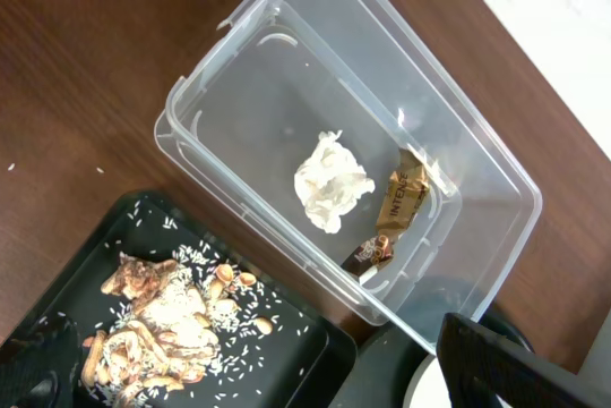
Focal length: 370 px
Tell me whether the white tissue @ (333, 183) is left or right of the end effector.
right
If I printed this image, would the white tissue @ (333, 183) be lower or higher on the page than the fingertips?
higher
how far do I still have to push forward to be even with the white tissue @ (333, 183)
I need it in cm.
approx. 25.0 cm
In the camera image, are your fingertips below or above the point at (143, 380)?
above
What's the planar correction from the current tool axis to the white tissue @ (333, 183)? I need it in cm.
right: 6.7 cm, down: 6.2 cm
